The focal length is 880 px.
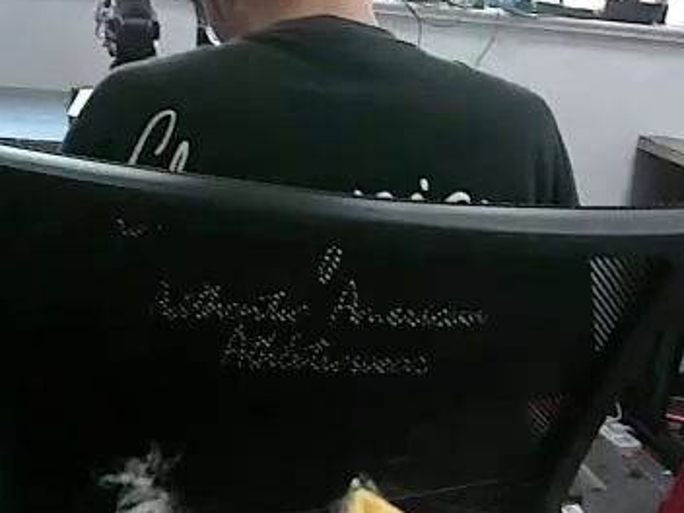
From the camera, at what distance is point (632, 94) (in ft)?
7.233

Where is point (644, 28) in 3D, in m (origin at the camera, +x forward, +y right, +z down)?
(2.181, 0.692, -0.522)

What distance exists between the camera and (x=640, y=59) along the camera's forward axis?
218.5 centimetres

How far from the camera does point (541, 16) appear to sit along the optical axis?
7.054 feet

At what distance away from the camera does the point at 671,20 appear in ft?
7.303

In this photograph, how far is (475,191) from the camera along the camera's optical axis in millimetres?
620

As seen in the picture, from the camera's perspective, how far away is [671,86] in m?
2.215

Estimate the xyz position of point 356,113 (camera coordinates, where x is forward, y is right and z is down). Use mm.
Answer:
(615, 9, -97)

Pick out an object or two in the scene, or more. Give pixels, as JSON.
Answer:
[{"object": "black chair", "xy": [327, 352]}]

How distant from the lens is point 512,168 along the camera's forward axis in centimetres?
63.2

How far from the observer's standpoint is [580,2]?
2233mm
